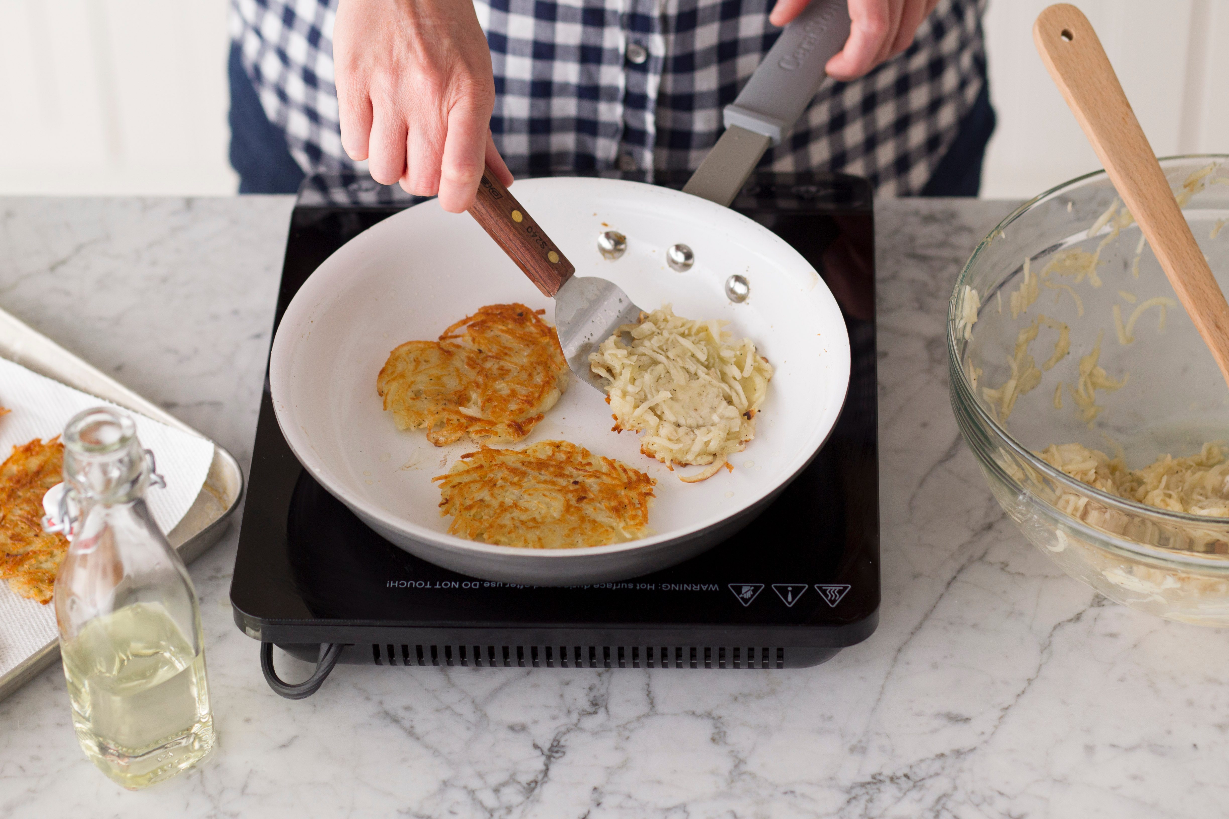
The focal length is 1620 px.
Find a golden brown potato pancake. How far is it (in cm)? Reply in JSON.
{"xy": [546, 497], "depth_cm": 72.4}
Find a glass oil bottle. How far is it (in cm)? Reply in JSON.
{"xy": [124, 614], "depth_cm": 63.7}
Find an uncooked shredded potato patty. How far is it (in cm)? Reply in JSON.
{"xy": [685, 388], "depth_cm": 77.7}
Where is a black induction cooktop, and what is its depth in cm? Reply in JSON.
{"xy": [585, 626], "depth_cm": 68.8}
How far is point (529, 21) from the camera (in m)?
0.902
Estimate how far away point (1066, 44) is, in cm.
70.2
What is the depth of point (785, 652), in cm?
70.4
